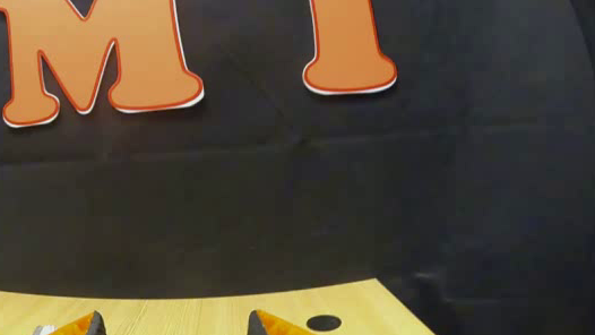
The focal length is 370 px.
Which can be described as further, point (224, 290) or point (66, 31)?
point (224, 290)

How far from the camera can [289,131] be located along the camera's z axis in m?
0.550

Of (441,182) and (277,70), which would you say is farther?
(441,182)

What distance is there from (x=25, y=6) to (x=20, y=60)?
11.3cm

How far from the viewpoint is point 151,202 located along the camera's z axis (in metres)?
0.542

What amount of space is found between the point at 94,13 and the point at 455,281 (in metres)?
0.870

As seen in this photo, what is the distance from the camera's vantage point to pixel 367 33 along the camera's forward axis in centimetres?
53.4

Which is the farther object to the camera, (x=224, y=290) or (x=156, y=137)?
(x=224, y=290)

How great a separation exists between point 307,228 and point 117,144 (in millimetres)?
345

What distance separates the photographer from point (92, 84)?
47.5 centimetres

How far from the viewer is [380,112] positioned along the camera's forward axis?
56.6 centimetres

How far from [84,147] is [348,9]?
0.493 m

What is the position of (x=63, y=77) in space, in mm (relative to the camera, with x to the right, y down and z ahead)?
(-354, -165, 463)

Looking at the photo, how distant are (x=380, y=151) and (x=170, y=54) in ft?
1.204

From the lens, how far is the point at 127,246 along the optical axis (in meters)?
0.553

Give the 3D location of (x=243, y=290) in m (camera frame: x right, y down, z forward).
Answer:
(-0.084, 0.249, 0.614)

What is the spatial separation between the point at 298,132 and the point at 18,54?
0.484m

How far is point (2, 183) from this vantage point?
0.482 m

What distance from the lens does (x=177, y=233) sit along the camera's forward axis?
0.563 metres

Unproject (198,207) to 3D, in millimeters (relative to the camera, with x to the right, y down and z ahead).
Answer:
(-155, 73, 558)

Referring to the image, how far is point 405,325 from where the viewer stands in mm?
484
